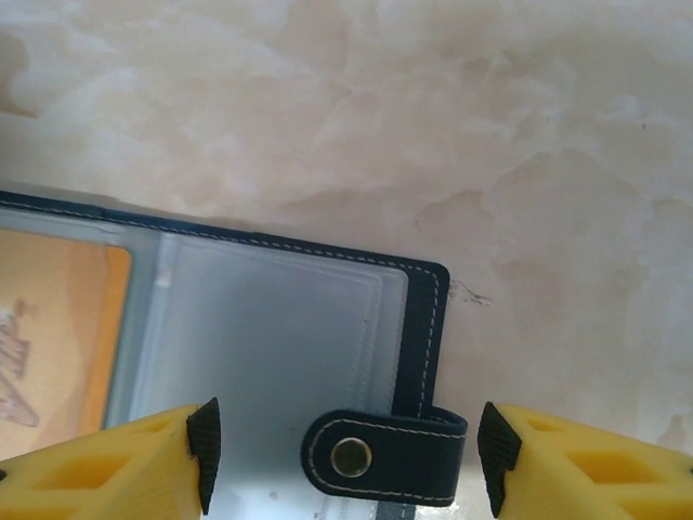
**Should the orange credit card go down or up in the frame in order to reach the round metal snap?**
down

**Which side should the gripper move toward to decrease its distance from the card holder seen at (311, 338)?**
left

**In the picture, is the orange credit card further left or further right than the card holder seen at (311, 338)?**
left

